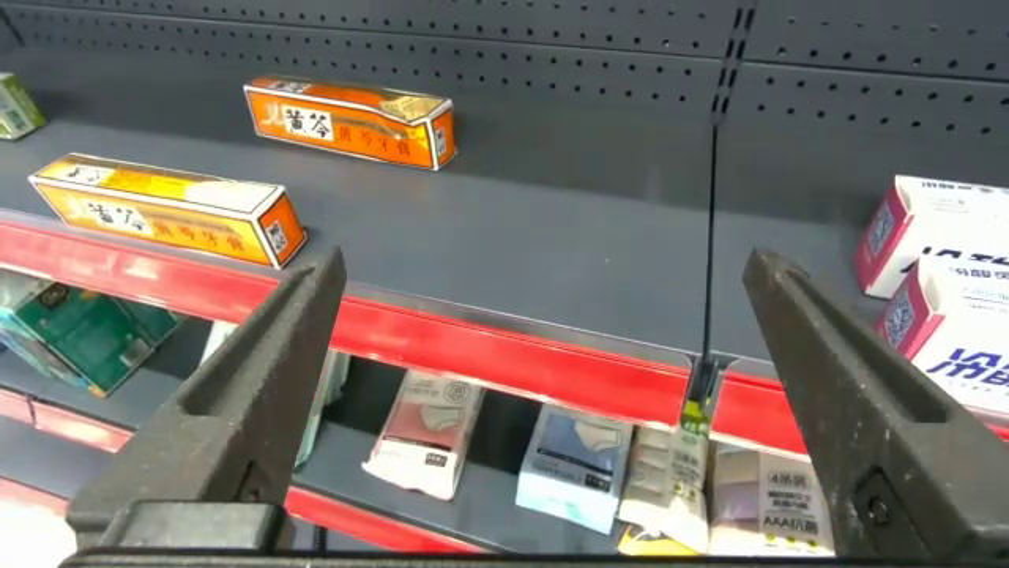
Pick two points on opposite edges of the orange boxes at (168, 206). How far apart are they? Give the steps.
True size: about 5.0 cm
Edges: (161, 243), (176, 170)
Size in the image = sqrt((176 - 161)^2 + (243 - 170)^2) = 75 px
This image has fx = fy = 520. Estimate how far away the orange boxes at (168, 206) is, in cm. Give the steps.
Distance from the camera = focal length * true size / size in the image = 520 * 5.0 / 75 = 34.7 cm
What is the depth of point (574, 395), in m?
0.305
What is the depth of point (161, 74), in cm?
56.9
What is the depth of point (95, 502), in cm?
6.6
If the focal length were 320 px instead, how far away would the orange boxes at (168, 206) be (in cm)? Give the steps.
Distance from the camera = focal length * true size / size in the image = 320 * 5.0 / 75 = 21.3 cm
